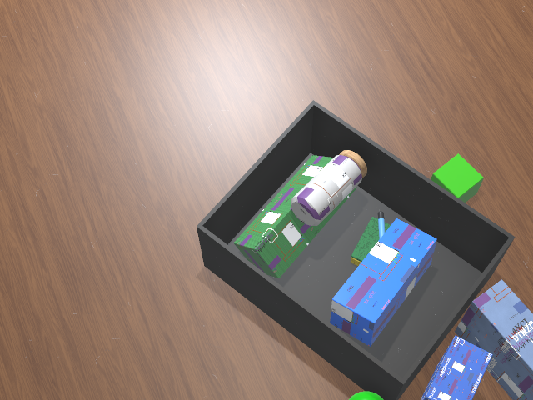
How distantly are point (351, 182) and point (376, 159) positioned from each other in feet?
0.205

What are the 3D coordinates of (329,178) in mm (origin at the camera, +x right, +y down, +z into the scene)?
(103, -35, 1460)

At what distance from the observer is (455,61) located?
174.0 centimetres

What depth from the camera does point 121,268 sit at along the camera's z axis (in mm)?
1559

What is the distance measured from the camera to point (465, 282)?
1537 mm

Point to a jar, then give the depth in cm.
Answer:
(329, 187), 145.2 cm

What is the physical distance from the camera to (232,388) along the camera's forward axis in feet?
4.805

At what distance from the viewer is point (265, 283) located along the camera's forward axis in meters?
1.386

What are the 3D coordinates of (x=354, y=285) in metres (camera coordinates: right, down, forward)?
(0.138, 0.134, 1.396)

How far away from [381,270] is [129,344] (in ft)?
1.451

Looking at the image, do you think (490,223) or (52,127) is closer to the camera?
(490,223)

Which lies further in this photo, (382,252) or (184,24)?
(184,24)

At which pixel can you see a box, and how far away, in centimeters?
(282, 227), 148.6 centimeters

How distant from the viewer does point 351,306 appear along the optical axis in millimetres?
1370

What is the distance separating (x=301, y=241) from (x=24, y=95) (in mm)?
627

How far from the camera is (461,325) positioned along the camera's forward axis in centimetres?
145.8

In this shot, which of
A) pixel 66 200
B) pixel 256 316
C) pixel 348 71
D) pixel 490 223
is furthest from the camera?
pixel 348 71

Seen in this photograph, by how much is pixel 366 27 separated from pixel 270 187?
1.394ft

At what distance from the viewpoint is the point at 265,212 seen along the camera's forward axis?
1532mm
